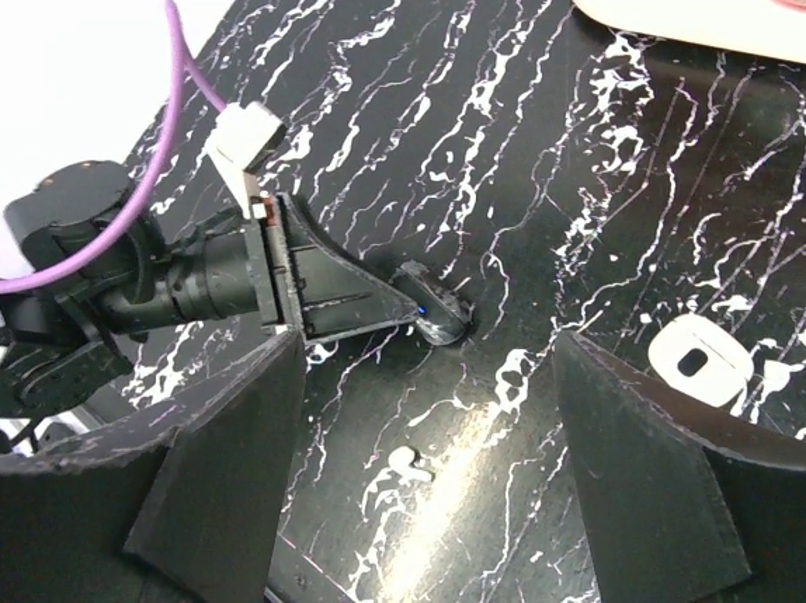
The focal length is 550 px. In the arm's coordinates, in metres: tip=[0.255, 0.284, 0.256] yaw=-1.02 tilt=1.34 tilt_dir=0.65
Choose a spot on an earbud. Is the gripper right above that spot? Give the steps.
Earbud: at (405, 463)
Going straight down, the gripper lands at: (575, 453)
Error right in the image ~ -0.116 m
Error up in the image ~ -0.002 m
Image right, in the arm's axes = (cos(yaw), sin(yaw)) = (cos(-1.02), sin(-1.02)) = (0.523, -0.852)
Image up, in the arm's axes = (-sin(yaw), cos(yaw)) = (0.852, 0.523)
Move = error right * image right + error up * image up = -0.116 * (0.523, -0.852) + (-0.002) * (0.852, 0.523) = (-0.062, 0.098) m
New position = tip + move = (0.255, 0.284) + (-0.062, 0.098) = (0.193, 0.382) m
Length of the move = sqrt((-0.062)**2 + 0.098**2) = 0.116 m
Lined up (within 0.02 m)? 0.116 >= 0.02, so no
